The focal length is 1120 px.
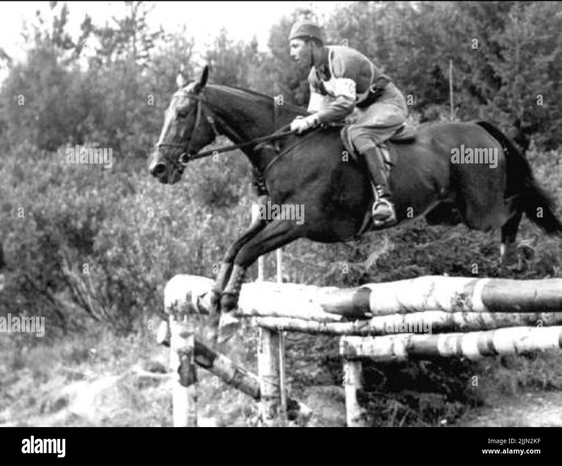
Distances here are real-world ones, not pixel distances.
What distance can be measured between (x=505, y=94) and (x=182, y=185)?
5542 mm

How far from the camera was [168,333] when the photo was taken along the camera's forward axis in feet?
29.0

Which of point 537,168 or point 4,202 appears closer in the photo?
point 537,168

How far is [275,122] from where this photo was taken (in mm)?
8922

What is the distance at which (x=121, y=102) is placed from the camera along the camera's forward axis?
26031mm

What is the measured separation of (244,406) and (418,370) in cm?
225

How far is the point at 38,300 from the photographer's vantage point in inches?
755

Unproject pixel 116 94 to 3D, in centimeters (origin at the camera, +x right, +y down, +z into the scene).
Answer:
(-386, -324, 2631)

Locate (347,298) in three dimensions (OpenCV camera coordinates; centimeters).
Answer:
(45, 44, 758)

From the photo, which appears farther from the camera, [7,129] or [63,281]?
[7,129]

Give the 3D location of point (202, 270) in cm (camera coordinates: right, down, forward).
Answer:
(-104, 50, 1490)

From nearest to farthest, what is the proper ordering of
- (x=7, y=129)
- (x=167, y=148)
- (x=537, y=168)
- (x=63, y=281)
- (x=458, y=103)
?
(x=167, y=148) → (x=537, y=168) → (x=458, y=103) → (x=63, y=281) → (x=7, y=129)

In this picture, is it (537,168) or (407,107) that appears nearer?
(407,107)

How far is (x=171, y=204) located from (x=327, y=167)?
26.4ft

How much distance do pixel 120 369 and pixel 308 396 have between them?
167 inches

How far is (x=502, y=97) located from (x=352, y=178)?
5.93m

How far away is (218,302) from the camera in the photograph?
27.6 feet

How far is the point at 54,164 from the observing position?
67.8ft

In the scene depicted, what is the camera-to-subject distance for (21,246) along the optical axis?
60.8ft

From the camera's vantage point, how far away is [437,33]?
16.7 metres

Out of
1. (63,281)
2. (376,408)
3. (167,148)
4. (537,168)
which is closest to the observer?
(167,148)

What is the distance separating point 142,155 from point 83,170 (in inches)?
140

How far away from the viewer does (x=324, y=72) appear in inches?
345
